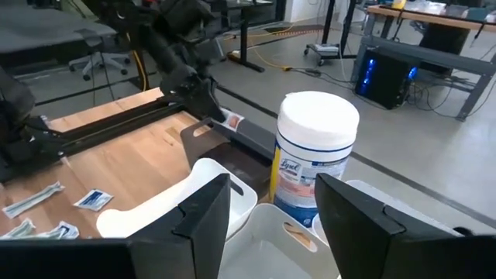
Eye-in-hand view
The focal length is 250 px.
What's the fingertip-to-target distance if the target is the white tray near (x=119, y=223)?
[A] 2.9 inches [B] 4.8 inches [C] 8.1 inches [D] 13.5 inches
D
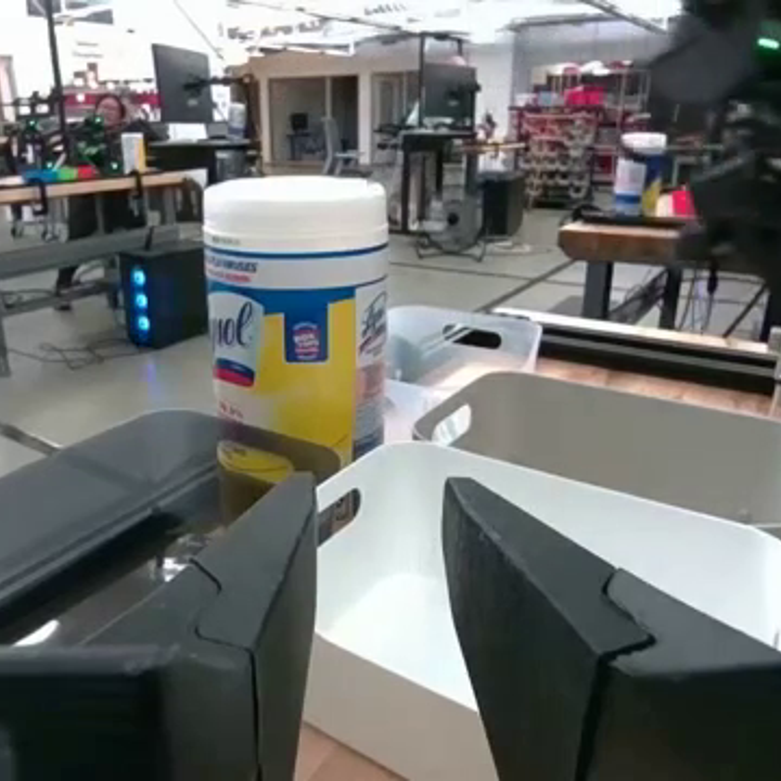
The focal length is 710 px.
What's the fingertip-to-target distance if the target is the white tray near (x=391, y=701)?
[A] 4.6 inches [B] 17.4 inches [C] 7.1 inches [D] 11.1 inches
C
